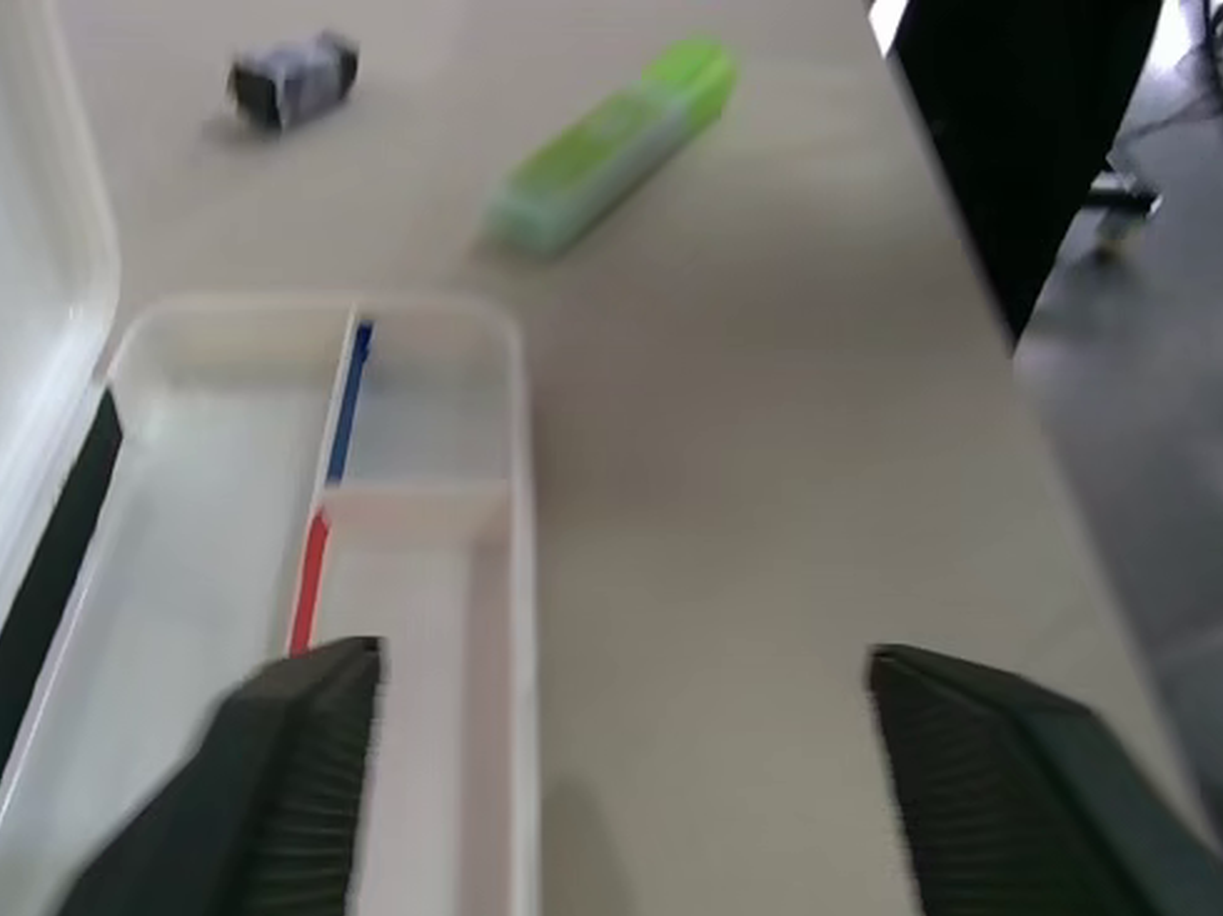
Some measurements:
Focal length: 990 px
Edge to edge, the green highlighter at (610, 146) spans 1 inch.
